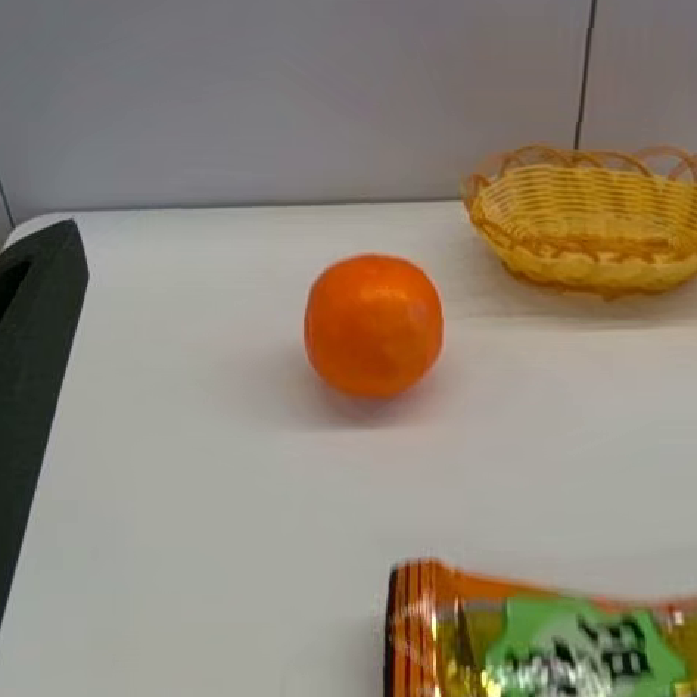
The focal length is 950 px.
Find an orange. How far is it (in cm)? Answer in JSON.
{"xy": [375, 323], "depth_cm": 48.8}
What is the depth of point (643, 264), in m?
0.560
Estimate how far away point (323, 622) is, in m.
0.424
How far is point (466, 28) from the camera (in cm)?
60.8
